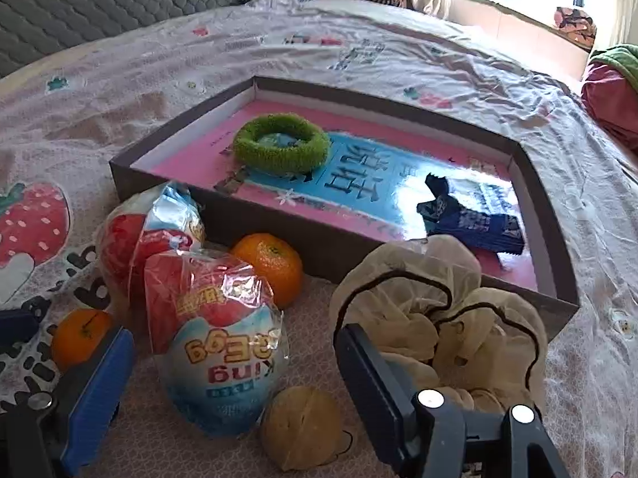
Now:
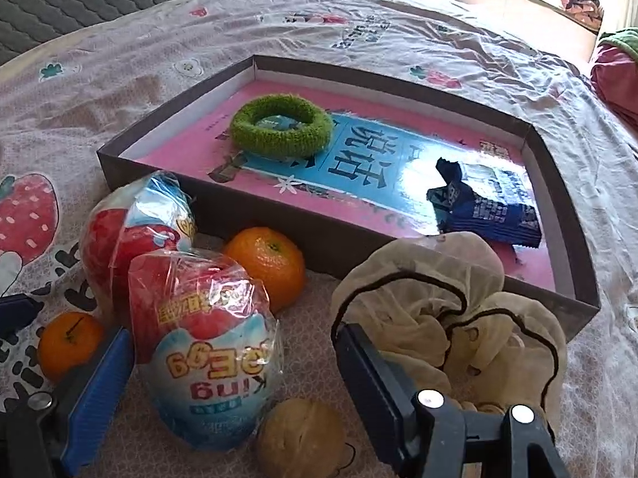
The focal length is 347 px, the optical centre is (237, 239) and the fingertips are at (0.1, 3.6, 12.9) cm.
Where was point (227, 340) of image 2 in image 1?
[240, 327]
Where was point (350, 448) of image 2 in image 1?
[348, 435]
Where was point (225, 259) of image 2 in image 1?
[232, 259]
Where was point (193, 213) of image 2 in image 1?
[203, 220]
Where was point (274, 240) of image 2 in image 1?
[274, 244]
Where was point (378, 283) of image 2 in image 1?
[372, 283]
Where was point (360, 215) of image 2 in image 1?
[354, 225]
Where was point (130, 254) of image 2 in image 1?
[146, 254]
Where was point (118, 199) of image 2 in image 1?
[135, 205]
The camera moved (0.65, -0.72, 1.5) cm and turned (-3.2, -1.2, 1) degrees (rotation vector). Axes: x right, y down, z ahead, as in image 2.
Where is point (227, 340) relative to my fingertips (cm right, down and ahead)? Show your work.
Same point in image 1: (240, 327)
Lens distortion: small
Without the rotation = (240, 327) rotated by (3.2, 1.2, -1) degrees = (249, 307)
Shift in y = 307 - 340 = -33 px
Pixels from centre = 307 - 239 = 68 px
Depth = (focal length * move down - pixels from centre * move ahead) / shift = (347 * (-0.72) - 68 * 1.5) / (-33) = (-249.84 - 102) / (-33) = -351.84 / (-33) = 10.7 cm
Right of the camera = (x - centre x) * depth / focal length = (227 - 237) * 10.7 / 347 = -0.3 cm
Down from the camera = (y - centre y) * depth / focal length = (340 - 239) * 10.7 / 347 = 3.1 cm
Offset = (right, down, depth) - fingertips = (-0.3, 3.1, 10.7) - (0.1, 3.6, 12.9) = (-0.4, -0.5, -2.2) cm
Between the fingers? yes
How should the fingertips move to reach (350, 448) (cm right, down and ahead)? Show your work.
Same point in image 1: (348, 435)
Lens distortion: too large to triangulate
Depth: about 11.2 cm
Right of the camera: about 4.4 cm
Down from the camera: about 8.2 cm
Offset = (right, down, depth) - fingertips = (4.4, 8.2, 11.2) - (0.1, 3.6, 12.9) = (4.3, 4.6, -1.7) cm
Between the fingers? no
